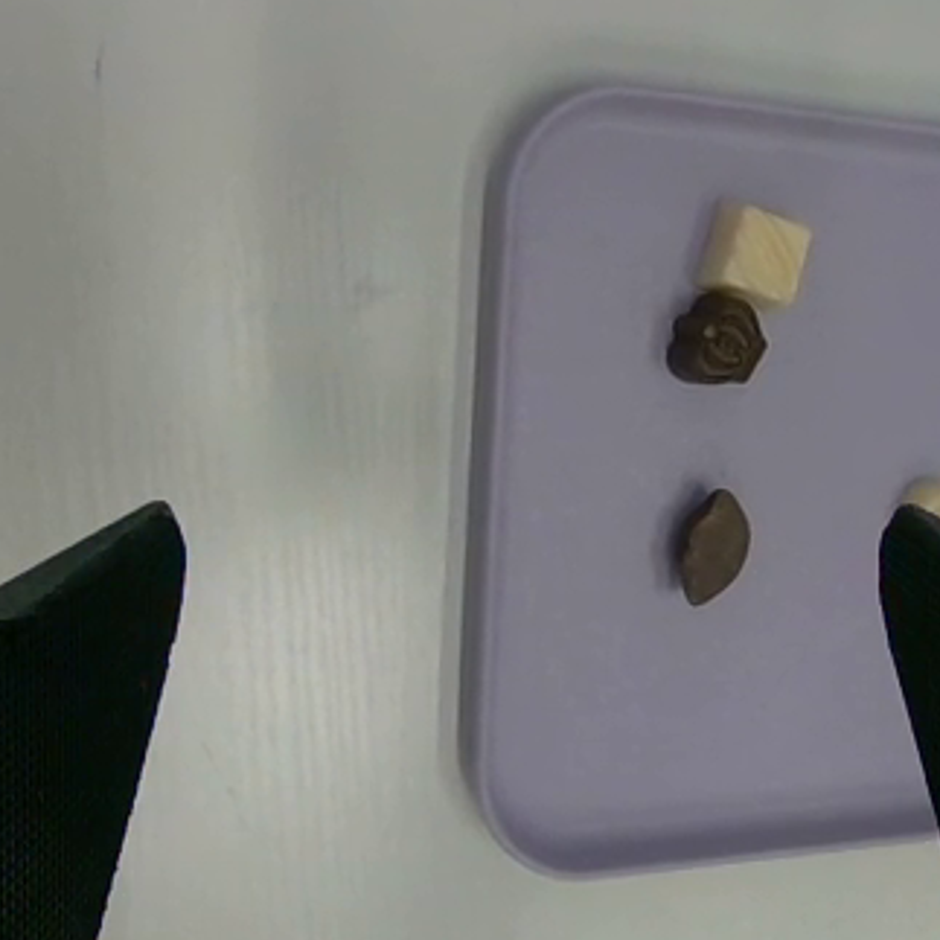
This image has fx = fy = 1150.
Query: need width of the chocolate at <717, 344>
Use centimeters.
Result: 2.5 cm
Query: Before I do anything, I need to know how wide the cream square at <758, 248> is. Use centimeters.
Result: 2.8 cm
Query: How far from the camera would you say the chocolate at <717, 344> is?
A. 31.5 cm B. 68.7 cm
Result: A.
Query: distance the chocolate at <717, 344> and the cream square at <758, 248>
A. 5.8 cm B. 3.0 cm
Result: B.
